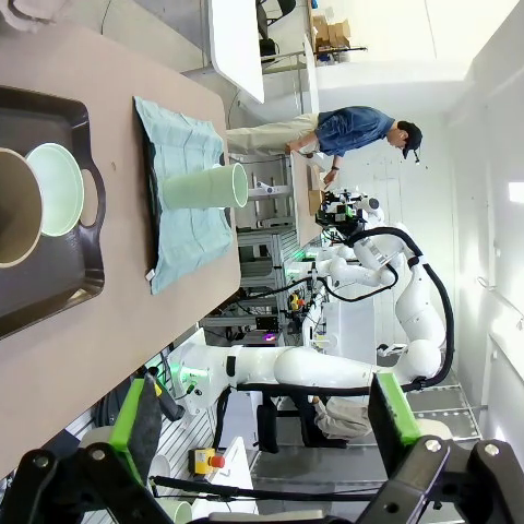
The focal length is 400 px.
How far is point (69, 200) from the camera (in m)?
0.440
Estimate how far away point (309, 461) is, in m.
3.945
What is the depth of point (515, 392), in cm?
304.6
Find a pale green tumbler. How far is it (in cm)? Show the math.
Location: (219, 186)
Opposite edges: (204, 170), (205, 206)
Size in pixels = sqrt((205 - 204)**2 + (206 - 170)**2) = 36 px
Real size ~ 7.1 cm
Distance = focal length * real size / size in pixels = 400 * 7.1 / 36 = 78.9 cm
